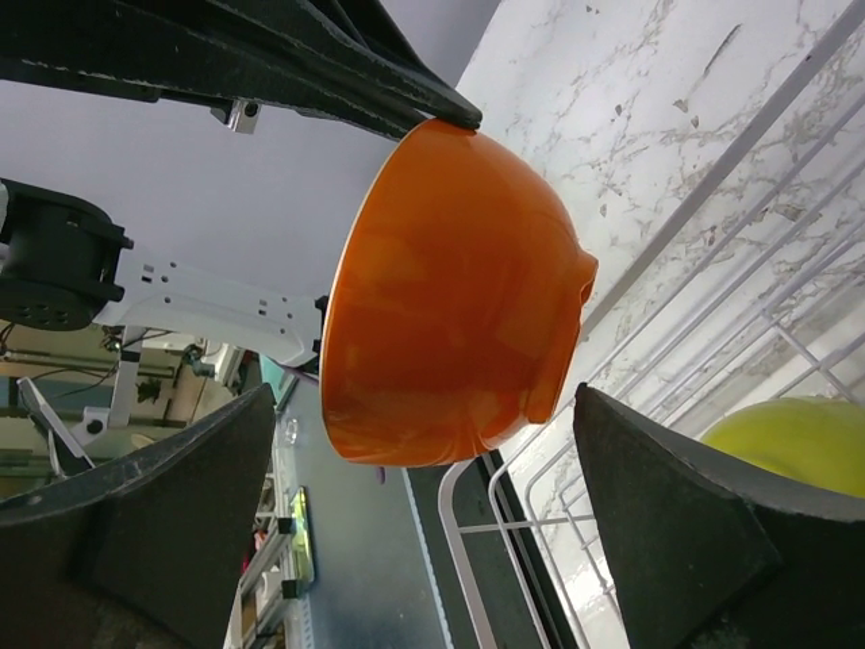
Query: Judging by the picture, is the dish rack @ (758, 321) right of the gripper or left of it?
Result: Right
Query: Looking at the picture, would you say the dish rack @ (758, 321) is left or right of the orange bowl @ (461, 291)?
Result: Right
Query: If the gripper picked up the orange bowl @ (461, 291), would it bring it closer to the camera or farther from the camera to place it at the dish rack @ (758, 321)?
Result: Farther
